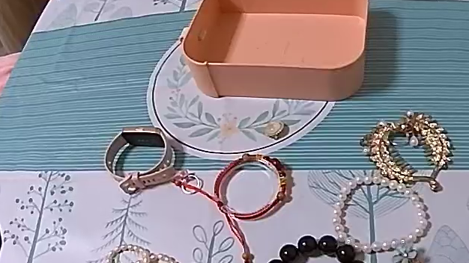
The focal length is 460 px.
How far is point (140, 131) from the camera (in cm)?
41.3
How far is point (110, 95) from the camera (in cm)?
47.8
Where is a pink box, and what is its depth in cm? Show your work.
Pixel: (252, 38)
Edge pixels: (183, 36), (365, 42)
Apparent size = √((365 − 183)² + (42 − 36)²) = 182 px
Actual size ≈ 18.7 cm
Depth = focal length × actual size / apparent size = 460 × 18.7 / 182 = 47.3 cm
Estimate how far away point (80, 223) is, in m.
0.399
